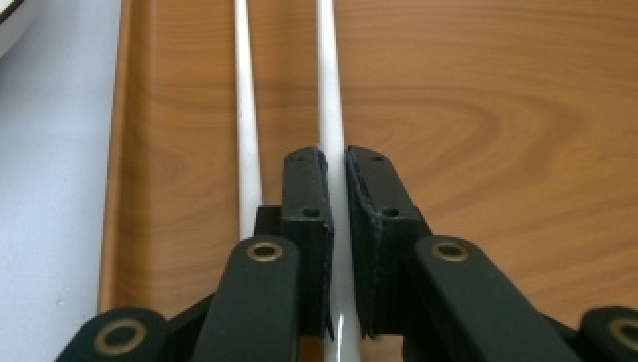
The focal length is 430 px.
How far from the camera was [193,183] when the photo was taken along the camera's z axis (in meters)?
0.116

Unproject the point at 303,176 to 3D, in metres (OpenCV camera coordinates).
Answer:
(-0.004, -0.001, 0.091)

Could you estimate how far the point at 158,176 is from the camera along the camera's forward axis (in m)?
0.115

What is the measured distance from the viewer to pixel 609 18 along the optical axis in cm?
20.2

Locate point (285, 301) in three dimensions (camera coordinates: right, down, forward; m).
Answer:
(-0.005, 0.017, 0.061)

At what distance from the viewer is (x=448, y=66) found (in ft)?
0.533

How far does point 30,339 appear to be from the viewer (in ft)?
0.302

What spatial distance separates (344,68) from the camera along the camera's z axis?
15.2 cm

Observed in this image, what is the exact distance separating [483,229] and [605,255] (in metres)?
0.037

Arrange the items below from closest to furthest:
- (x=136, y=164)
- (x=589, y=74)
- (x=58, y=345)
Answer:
(x=58, y=345) → (x=136, y=164) → (x=589, y=74)

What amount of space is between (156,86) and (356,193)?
79 millimetres

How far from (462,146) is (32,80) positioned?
137mm

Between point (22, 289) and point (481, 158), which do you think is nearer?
point (22, 289)

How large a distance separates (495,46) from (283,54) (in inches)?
3.44

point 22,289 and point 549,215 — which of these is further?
point 549,215

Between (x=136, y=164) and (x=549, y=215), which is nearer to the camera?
(x=136, y=164)

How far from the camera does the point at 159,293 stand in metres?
0.100

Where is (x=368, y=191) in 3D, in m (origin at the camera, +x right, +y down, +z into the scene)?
(0.010, 0.002, 0.086)

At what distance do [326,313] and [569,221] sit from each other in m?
0.091

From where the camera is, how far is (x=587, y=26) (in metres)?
0.195

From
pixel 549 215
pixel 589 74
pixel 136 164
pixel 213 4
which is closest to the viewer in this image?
pixel 136 164

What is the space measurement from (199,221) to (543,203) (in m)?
0.103

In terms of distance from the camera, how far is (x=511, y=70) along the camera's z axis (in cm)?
16.9
